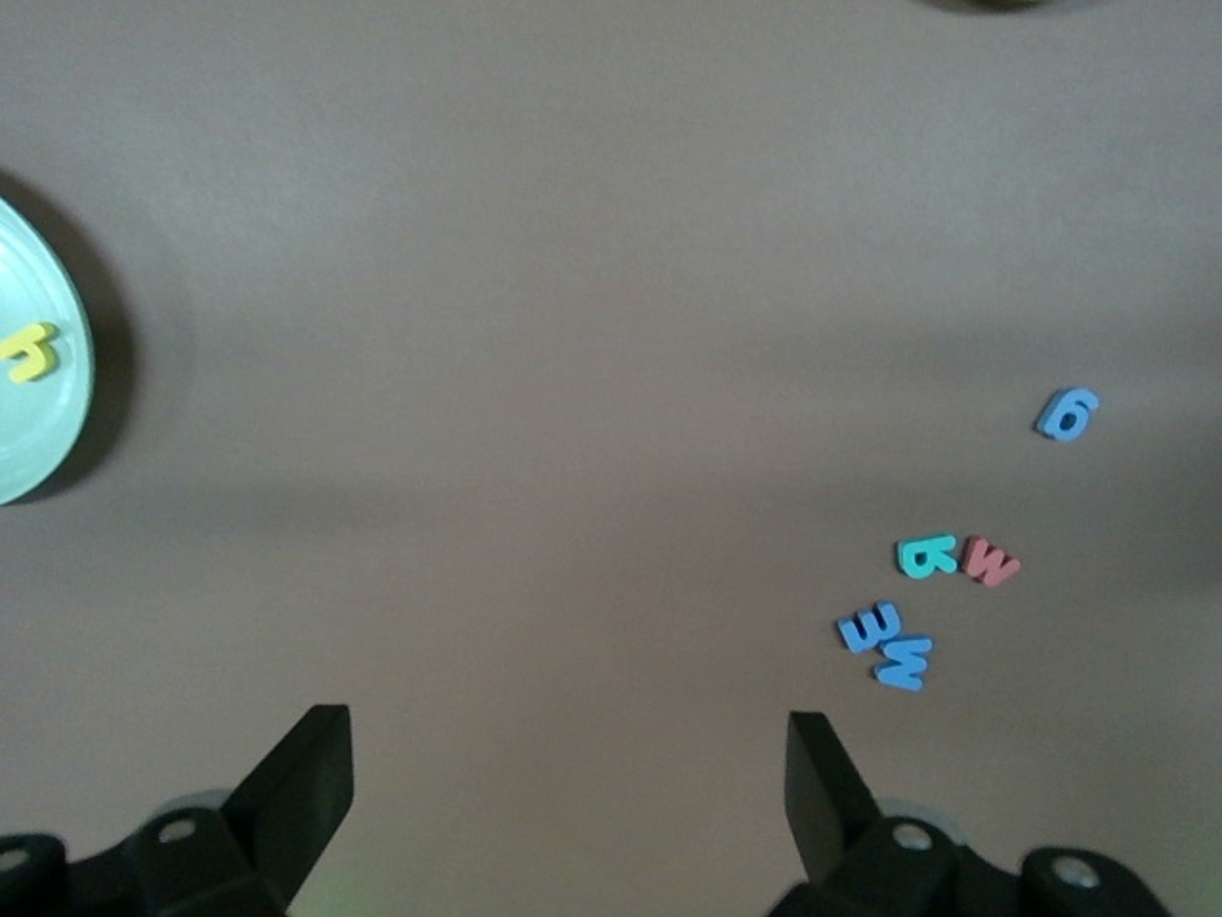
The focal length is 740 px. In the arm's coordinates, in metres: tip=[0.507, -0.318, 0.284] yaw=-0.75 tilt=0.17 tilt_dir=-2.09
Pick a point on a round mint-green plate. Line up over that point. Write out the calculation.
Round mint-green plate: pixel (44, 409)
Spot straight below the gripper: (580, 450)
Gap right in the image ≈ -0.306 m
Gap up in the image ≈ 0.035 m
Image right, in the arm's axes = (cos(yaw), sin(yaw)) = (cos(-0.75), sin(-0.75)) = (0.732, -0.682)
Image up, in the arm's axes = (-sin(yaw), cos(yaw)) = (0.682, 0.732)
Move = gap right * image right + gap up * image up = -0.306 * (0.732, -0.682) + 0.035 * (0.682, 0.732) = (-0.200, 0.234) m
Target = tip + move = (0.507, -0.318) + (-0.200, 0.234) = (0.307, -0.084) m
Length of the move = sqrt((-0.200)^2 + 0.234^2) = 0.308 m
Lined up before the move (within 0.02 m)? 0.308 >= 0.02, so no
